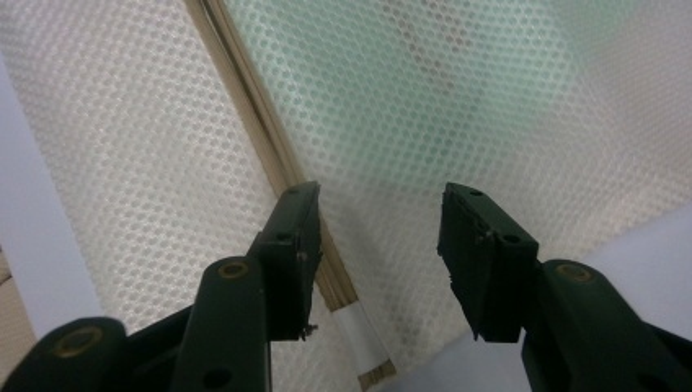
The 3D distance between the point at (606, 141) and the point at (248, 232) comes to 15.4 centimetres.
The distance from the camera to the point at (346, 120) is 14.6 centimetres.
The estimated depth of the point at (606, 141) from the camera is 14.9 centimetres.
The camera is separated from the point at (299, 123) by 14.4 centimetres.
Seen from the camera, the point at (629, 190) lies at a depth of 14.7 centimetres.
